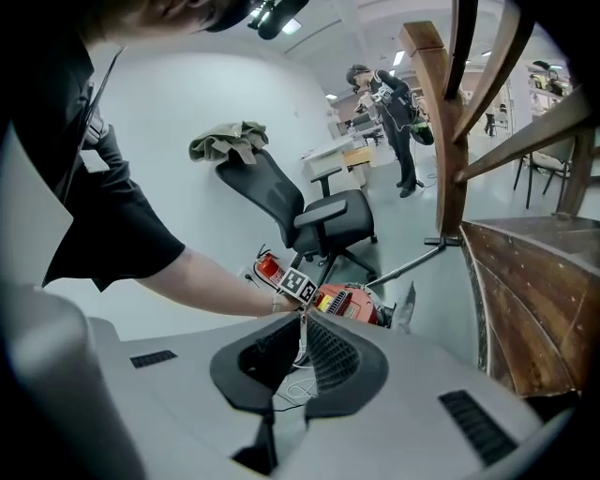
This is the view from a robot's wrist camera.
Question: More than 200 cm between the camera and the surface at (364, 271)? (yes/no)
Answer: No

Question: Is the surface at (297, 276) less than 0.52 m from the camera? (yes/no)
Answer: Yes

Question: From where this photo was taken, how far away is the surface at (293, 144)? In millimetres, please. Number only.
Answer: 1412

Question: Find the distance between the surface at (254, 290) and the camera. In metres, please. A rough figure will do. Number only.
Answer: 0.31

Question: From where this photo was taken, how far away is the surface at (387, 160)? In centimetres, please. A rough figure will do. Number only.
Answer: 234

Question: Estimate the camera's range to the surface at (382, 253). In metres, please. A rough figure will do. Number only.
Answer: 1.02

